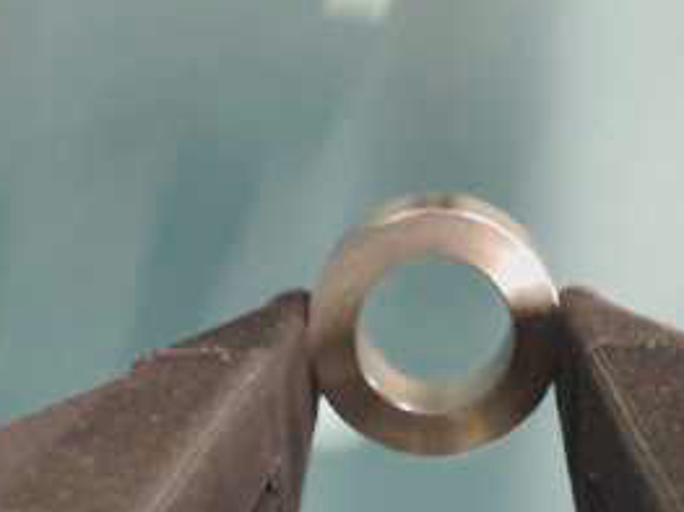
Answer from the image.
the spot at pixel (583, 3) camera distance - 28.9 centimetres.
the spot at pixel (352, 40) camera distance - 27.8 centimetres.
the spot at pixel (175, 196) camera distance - 25.7 centimetres.
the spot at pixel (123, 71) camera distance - 27.0 centimetres.
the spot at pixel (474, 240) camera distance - 15.7 centimetres.
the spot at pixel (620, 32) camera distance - 28.7 centimetres.
